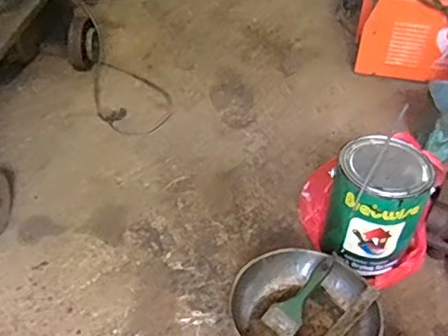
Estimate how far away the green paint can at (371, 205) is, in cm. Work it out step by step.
Edges: (407, 143), (349, 266)
Actual size ≈ 24.4 cm
Apparent size = sqrt((407 - 349)^2 + (266 - 143)^2) = 136 px
Focal length ≈ 540 px
Depth = focal length * actual size / apparent size = 540 * 24.4 / 136 = 96.9 cm
